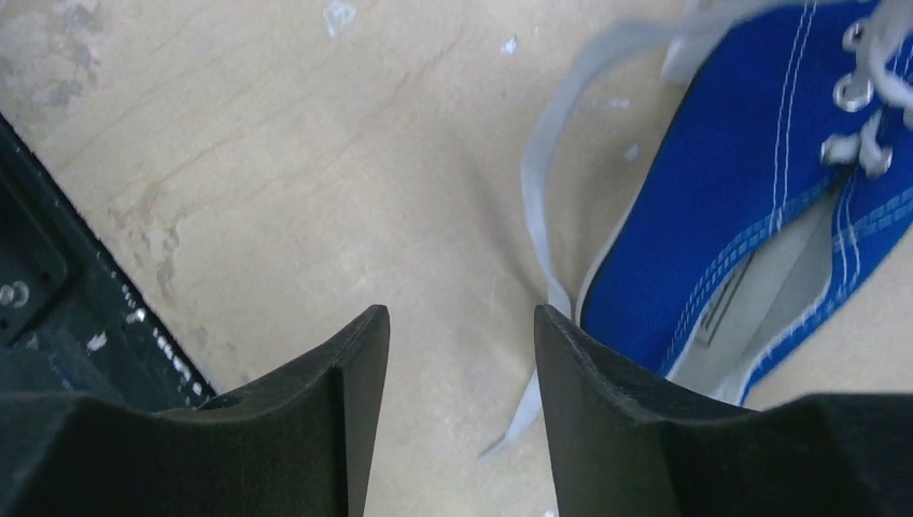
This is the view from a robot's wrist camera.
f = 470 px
Give me the depth of the blue sneaker at (x=766, y=221).
A. 3.5 in
B. 5.8 in
-> B
For alignment with the blue sneaker at (x=766, y=221), what lateral step should the arm take?
A. right: 3.8 in
B. left: 3.8 in
-> A
